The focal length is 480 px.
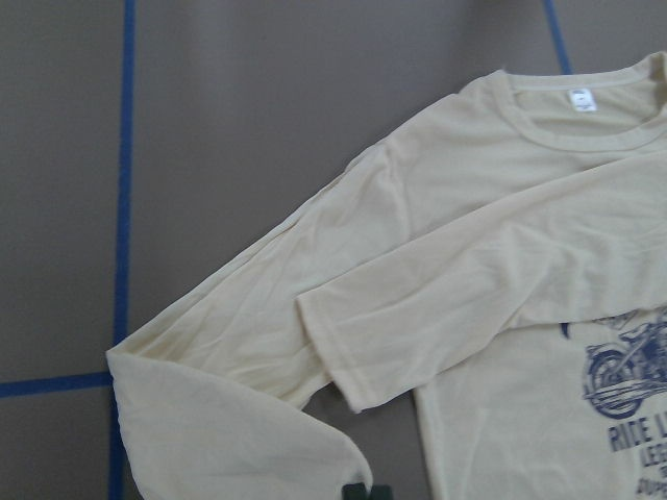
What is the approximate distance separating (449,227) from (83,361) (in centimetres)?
29.5

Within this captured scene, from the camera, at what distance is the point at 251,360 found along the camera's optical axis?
354 millimetres

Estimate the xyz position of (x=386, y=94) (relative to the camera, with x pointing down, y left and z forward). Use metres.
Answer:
(-0.141, -0.046, 0.432)

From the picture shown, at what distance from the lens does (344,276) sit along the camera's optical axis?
37.9 cm

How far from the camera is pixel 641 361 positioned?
371 mm

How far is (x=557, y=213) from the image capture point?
1.340 ft

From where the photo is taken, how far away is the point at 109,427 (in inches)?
13.13

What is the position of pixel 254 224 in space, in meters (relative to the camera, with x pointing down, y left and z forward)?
(-0.023, 0.063, 0.387)

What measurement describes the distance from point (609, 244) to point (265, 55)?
33.8cm

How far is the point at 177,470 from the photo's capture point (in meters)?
0.288

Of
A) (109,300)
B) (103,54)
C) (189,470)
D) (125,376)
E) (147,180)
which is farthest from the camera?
(103,54)

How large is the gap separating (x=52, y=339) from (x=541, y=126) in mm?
434

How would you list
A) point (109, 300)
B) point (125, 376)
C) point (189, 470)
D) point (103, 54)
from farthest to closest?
point (103, 54), point (109, 300), point (125, 376), point (189, 470)

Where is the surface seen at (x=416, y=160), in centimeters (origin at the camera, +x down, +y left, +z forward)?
(-7.8, -7.0, 41.3)

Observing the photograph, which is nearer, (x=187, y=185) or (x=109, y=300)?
(x=109, y=300)

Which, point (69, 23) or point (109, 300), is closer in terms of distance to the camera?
point (109, 300)

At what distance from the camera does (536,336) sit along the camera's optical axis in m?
0.368

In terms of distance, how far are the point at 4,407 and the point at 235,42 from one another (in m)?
0.343

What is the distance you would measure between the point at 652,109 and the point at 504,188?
0.173m

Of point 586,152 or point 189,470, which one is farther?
point 586,152

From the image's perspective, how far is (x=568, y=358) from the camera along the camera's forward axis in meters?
0.366

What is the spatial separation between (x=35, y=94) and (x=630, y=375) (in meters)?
0.528

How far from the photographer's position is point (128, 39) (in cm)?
42.8
